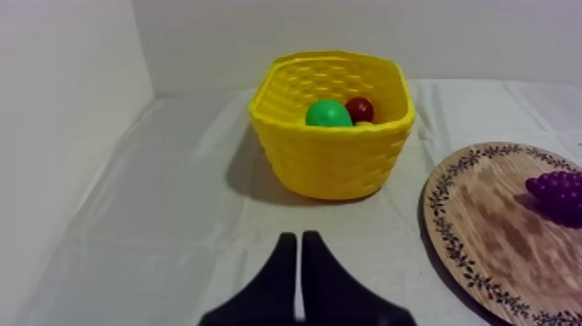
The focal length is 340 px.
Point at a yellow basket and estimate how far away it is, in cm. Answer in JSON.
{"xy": [332, 161], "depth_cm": 35.2}
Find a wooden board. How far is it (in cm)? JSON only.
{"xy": [510, 254], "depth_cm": 29.5}
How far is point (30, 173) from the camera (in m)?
0.353
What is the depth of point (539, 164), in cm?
39.7
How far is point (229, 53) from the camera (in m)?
0.677
